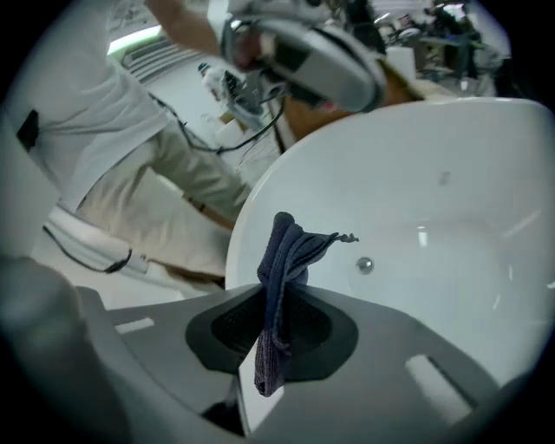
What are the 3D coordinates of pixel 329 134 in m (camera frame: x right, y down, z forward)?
(0.135, -0.222, 0.300)

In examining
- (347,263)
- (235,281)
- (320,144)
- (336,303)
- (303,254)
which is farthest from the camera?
(347,263)

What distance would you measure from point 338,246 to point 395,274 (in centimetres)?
25.5

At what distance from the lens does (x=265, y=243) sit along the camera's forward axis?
0.29 metres

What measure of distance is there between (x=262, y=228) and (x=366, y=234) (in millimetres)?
408

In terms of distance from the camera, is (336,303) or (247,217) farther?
(247,217)

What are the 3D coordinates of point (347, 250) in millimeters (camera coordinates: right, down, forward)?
(260, 119, 454)

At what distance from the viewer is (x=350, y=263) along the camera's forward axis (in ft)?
1.47

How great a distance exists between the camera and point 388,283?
14.66 inches

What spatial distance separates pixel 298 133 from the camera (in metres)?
0.36

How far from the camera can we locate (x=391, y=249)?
410 millimetres

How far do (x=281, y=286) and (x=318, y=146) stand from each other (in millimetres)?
346

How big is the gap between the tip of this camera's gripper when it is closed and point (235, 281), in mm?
153

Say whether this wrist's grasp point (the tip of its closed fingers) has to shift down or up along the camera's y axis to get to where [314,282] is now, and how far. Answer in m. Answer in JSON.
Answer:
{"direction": "down", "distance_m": 0.147}

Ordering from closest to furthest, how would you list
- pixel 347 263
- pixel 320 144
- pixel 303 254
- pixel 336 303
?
pixel 336 303 → pixel 303 254 → pixel 320 144 → pixel 347 263

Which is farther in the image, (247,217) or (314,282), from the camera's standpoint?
(314,282)

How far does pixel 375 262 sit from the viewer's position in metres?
0.42

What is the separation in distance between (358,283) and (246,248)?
1.435 ft

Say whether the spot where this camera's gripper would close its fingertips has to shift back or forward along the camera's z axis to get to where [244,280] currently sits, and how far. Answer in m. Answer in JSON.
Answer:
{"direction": "forward", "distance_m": 0.130}

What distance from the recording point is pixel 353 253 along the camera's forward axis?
0.45m

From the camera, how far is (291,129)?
359 mm

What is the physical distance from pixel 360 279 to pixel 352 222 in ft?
0.72

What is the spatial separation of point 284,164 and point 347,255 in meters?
0.39

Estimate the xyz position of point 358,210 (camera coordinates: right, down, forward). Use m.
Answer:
(0.297, -0.031, 0.441)

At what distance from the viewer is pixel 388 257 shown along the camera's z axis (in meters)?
0.41

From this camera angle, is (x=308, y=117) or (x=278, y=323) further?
(x=308, y=117)

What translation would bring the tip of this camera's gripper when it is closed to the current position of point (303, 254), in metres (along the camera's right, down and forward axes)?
(0.029, -0.022, 0.003)
